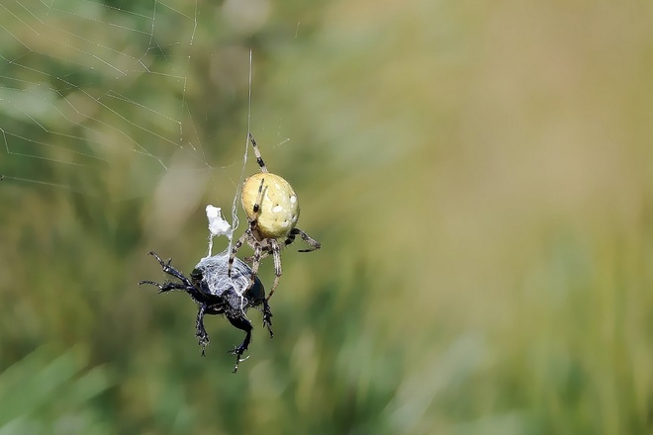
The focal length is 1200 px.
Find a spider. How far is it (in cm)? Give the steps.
Pixel: (269, 218)
Endpoints: (249, 133), (271, 296)
Apparent size = sqrt((271 - 249)**2 + (296 - 133)**2) = 164 px
Actual size ~ 3.0 cm
Distance = focal length * actual size / apparent size = 1200 * 3.0 / 164 = 22.0 cm
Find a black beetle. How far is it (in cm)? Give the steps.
Pixel: (220, 296)
Endpoints: (149, 252), (272, 334)
Apparent size = sqrt((272 - 149)**2 + (334 - 252)**2) = 148 px
Actual size ~ 2.5 cm
Distance = focal length * actual size / apparent size = 1200 * 2.5 / 148 = 20.3 cm
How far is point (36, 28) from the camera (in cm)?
18.9
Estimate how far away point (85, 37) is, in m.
0.191
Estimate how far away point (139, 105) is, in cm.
19.6
